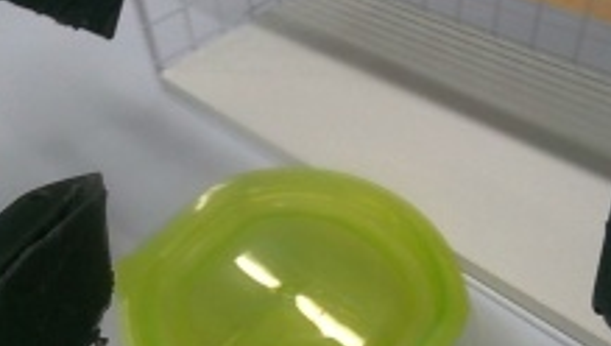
Prompt: Under 200 mm from the camera, pixel <149, 107>?
[a] Yes
[b] No
Response: b

Prompt: i need the depth for pixel <121, 219>
[a] 70 mm
[b] 303 mm
[c] 185 mm
[d] 114 mm
Response: b

Prompt: What's the distance from my viewpoint to pixel <29, 57>?
[a] 665 mm
[b] 422 mm
Response: b

Prompt: Checking: how far is pixel <59, 205> from my camera right now?
[a] 213 mm
[b] 80 mm
[c] 131 mm
Response: b

